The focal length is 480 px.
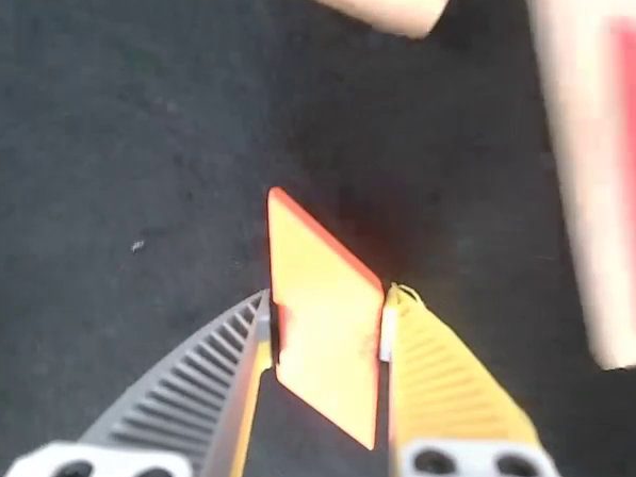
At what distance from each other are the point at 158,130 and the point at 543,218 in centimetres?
10.7

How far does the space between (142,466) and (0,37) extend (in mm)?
103

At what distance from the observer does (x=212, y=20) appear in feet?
0.36

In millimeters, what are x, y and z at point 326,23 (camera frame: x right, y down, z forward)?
(2, -49, 111)

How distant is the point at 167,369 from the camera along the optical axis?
9.5cm

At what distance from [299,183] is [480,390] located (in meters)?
0.07

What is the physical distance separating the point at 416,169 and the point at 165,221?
0.233ft

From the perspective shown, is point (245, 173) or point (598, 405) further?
point (598, 405)

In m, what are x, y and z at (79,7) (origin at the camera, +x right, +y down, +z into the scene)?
(-0.054, -0.052, 0.109)

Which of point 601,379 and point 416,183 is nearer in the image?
point 416,183

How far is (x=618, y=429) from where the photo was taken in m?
0.18

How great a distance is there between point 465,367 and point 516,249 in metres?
0.06

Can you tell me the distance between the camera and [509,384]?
16.7cm

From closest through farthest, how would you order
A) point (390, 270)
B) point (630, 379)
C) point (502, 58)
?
point (502, 58) < point (390, 270) < point (630, 379)

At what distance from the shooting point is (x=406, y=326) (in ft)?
0.37

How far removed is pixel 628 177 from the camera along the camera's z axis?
130mm

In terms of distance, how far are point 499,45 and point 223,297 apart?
102 mm

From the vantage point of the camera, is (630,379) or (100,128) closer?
(100,128)

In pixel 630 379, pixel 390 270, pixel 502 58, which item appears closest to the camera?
pixel 502 58

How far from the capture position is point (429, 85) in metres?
0.12

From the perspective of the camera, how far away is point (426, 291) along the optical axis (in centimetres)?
14.9

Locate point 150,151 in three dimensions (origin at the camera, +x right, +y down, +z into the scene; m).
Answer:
(-0.044, -0.023, 0.126)

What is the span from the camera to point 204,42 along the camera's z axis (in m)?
0.11
